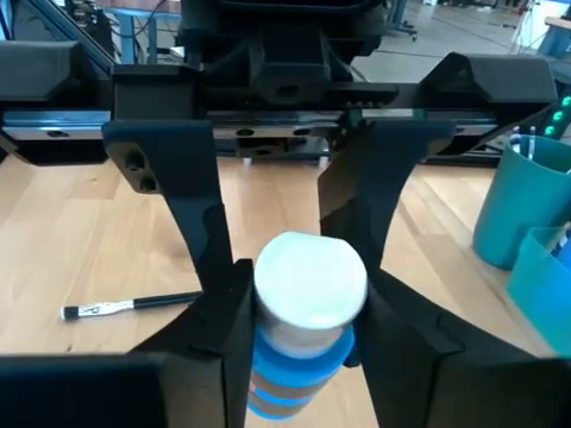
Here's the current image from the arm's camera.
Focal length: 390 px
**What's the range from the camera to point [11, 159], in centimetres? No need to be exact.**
around 45 cm

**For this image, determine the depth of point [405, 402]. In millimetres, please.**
around 73 mm

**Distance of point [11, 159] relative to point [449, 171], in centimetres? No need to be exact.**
around 59 cm

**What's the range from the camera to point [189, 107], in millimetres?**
around 110 mm

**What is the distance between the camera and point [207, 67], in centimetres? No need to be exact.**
around 11 cm

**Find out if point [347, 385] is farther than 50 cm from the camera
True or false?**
false

